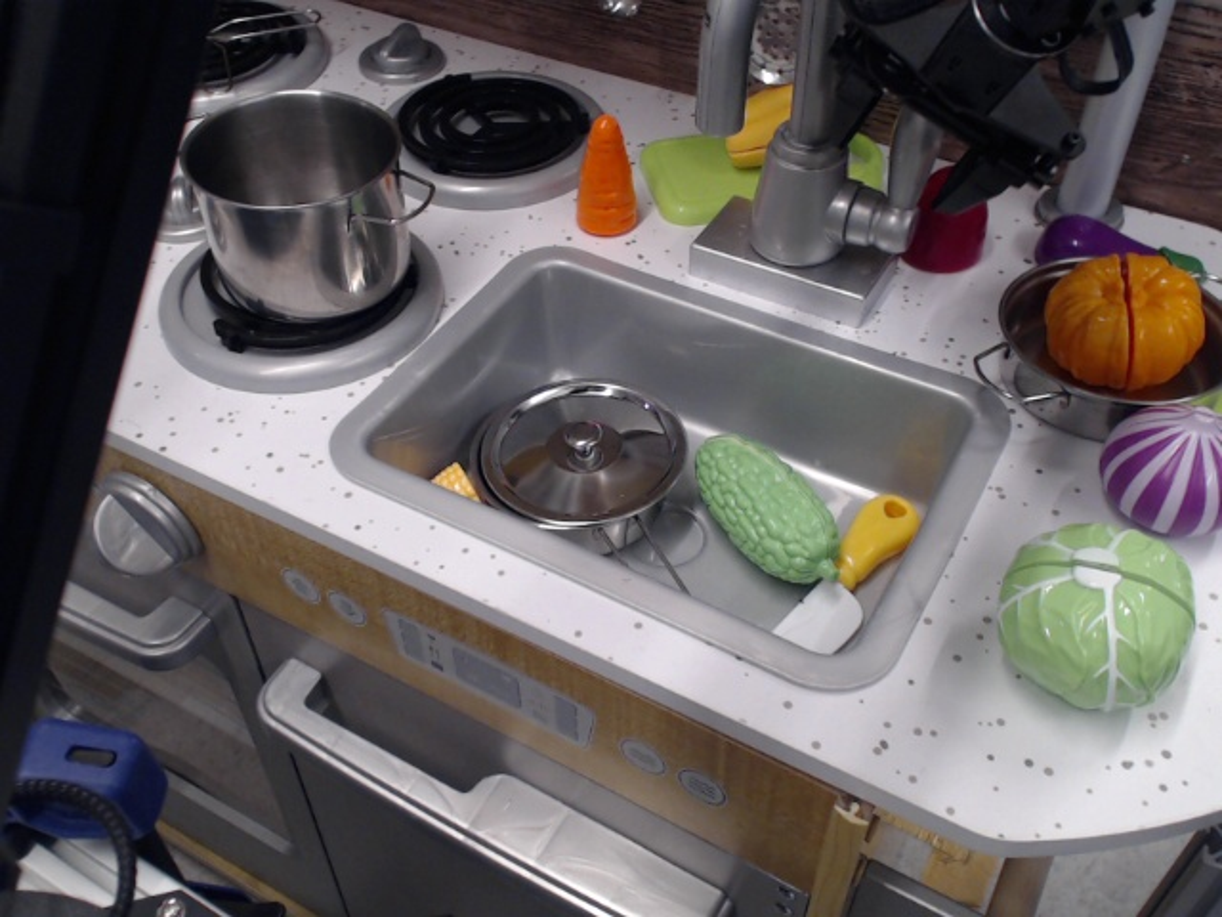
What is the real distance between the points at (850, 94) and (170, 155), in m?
0.37
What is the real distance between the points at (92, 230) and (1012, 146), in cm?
39.5
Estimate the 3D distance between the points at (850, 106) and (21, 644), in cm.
40.0
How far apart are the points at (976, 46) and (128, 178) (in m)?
0.33
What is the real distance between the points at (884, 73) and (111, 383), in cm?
37.9
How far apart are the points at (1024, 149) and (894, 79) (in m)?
0.06
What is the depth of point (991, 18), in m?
0.40
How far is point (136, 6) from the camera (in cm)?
14.5
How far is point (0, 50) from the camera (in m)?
0.15
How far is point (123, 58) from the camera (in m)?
0.15
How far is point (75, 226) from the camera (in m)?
0.15
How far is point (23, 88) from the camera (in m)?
0.14
